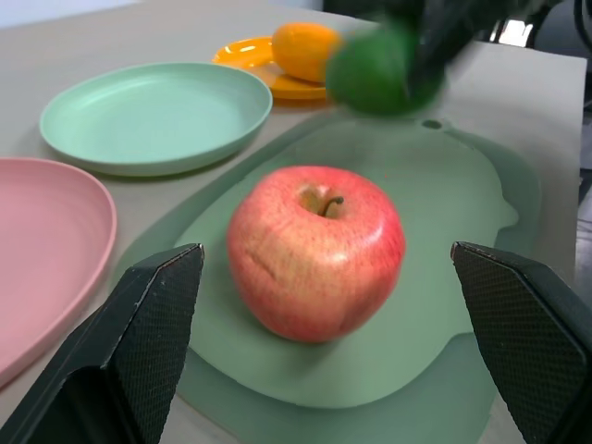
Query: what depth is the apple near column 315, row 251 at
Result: 13.8 cm
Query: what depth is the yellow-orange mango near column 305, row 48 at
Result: 38.7 cm
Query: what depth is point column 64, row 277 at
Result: 19.6 cm
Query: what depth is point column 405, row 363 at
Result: 16.7 cm
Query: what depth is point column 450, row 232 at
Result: 23.4 cm
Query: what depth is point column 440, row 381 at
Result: 16.2 cm
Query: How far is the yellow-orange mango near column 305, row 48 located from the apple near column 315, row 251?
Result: 31.8 cm
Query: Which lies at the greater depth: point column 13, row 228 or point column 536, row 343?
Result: point column 13, row 228
